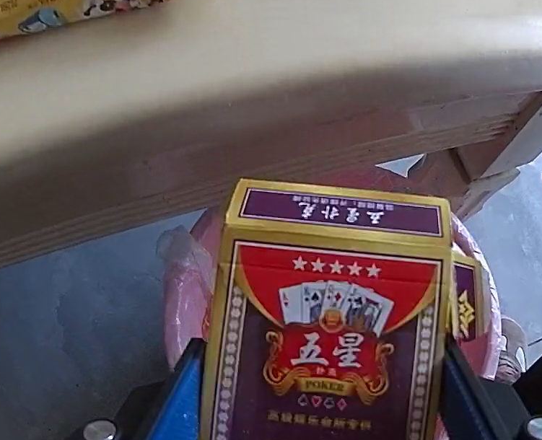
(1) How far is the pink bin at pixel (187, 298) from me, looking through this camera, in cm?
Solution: 32.5 cm
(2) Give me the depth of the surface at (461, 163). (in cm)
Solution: 35.6 cm
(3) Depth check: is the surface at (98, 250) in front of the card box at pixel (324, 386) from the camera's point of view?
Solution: no
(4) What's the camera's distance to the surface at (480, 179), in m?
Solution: 0.348 m
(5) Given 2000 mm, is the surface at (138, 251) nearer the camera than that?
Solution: yes
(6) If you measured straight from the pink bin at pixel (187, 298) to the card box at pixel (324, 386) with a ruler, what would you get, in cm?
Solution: 23.8 cm
